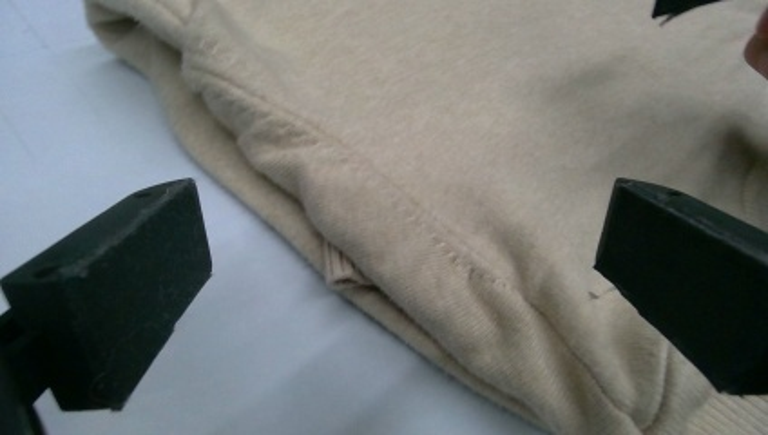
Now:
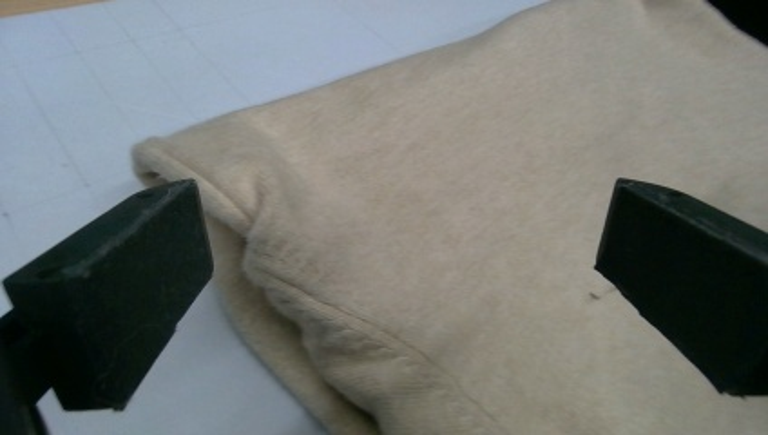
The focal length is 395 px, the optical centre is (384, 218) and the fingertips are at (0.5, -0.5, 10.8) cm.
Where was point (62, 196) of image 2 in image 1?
[21, 52]
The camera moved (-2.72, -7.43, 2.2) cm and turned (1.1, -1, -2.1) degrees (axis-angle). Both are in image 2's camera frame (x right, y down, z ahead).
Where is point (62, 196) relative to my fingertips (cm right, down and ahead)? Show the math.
Same point in image 1: (21, 52)
Lens distortion: small
With the camera's turn undone = (21, 52) rotated by (-1.1, 1, 2.1) degrees = (42, 51)
Shift in y = 51 - 196 = -145 px
Pixels from centre = 51 - 218 = -167 px
Depth = (focal length × move down - pixels from centre × move ahead) / shift = (395 × (-7.43) - (-167) × 2.2) / (-145) = (-2934.85 - (-367.4)) / (-145) = -2567.45 / (-145) = 17.7 cm
Right of the camera ≈ -14.6 cm
Down from the camera ≈ -1.0 cm
From the fingertips = (right, down, depth) - fingertips = (-14.6, -1.0, 17.7) - (0.5, -0.5, 10.8) = (-15.1, -0.5, 6.9) cm
Would the fingertips close on that exact spot? no
